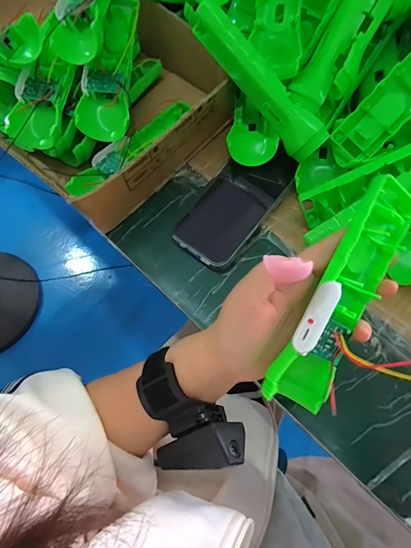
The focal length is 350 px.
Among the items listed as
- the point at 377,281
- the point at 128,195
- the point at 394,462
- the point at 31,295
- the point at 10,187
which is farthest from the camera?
the point at 10,187

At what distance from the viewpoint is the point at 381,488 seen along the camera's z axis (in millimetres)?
270

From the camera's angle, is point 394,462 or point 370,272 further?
point 394,462

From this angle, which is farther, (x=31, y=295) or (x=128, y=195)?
(x=31, y=295)

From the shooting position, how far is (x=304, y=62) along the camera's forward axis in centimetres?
34.3

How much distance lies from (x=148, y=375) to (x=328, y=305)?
14.3 cm

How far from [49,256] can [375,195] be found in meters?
1.210

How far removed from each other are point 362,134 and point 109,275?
0.996 metres

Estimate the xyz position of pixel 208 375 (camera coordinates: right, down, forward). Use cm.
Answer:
(0.2, 7.2, 24.6)

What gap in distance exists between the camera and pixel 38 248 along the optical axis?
125.3cm

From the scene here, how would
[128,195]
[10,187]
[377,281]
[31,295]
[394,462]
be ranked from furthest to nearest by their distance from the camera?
[10,187] > [31,295] > [128,195] > [394,462] > [377,281]

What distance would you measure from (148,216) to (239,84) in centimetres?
16.1

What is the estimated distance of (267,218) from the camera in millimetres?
364

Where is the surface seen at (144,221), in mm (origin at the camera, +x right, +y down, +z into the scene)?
(-67, -57, 388)

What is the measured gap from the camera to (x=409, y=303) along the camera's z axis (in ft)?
1.056

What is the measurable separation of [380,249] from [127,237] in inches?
9.80

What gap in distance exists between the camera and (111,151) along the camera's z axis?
0.377 metres

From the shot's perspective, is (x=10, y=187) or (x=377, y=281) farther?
(x=10, y=187)

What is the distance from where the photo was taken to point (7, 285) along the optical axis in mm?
1127

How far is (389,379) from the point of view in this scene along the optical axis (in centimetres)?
30.2

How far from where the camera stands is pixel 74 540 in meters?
0.133

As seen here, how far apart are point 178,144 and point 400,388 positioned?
31.2cm

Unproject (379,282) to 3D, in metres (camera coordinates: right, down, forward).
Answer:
(0.121, 0.006, 0.240)
